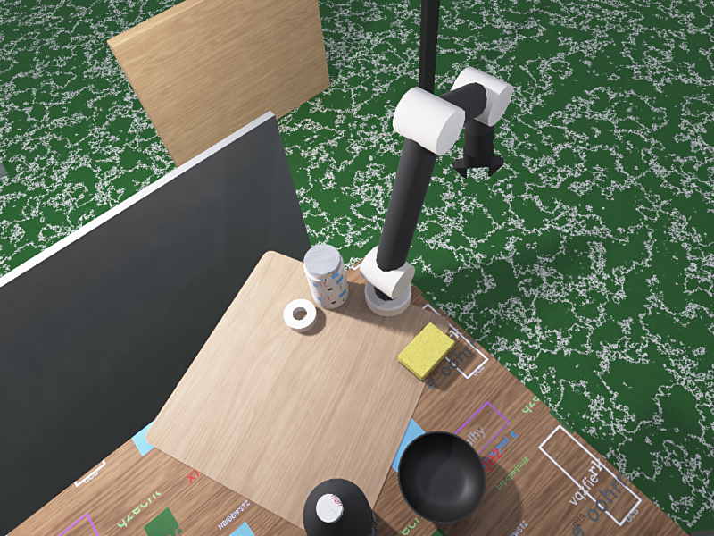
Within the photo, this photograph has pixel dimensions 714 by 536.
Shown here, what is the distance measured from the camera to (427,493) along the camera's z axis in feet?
2.864

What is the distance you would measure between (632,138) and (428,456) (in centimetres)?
199.6

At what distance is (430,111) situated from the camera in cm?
73.1

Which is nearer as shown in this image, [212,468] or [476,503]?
[476,503]

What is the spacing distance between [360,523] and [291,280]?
585 mm

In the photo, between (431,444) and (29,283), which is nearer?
(431,444)

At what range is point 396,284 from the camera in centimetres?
94.8

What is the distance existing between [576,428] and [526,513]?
0.925m

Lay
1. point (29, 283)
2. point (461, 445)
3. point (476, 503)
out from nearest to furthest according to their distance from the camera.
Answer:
1. point (476, 503)
2. point (461, 445)
3. point (29, 283)

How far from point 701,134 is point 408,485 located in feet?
7.337

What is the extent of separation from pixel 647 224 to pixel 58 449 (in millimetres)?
2214

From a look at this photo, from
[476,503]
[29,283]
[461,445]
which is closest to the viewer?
[476,503]

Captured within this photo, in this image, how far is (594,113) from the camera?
7.807ft

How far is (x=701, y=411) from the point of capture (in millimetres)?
1657

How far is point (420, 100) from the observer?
2.433 ft

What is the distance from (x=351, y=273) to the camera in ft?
3.662

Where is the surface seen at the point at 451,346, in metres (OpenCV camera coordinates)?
(0.183, 0.152, 0.980)

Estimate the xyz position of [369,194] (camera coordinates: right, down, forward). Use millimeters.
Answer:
(57, -325, 2229)

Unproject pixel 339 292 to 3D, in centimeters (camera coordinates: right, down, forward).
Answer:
(-3.5, 5.0, 102.6)

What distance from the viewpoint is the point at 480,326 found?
186.8 centimetres

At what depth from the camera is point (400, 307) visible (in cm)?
102.9

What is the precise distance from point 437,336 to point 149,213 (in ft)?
2.186

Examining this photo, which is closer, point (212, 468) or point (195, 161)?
point (212, 468)
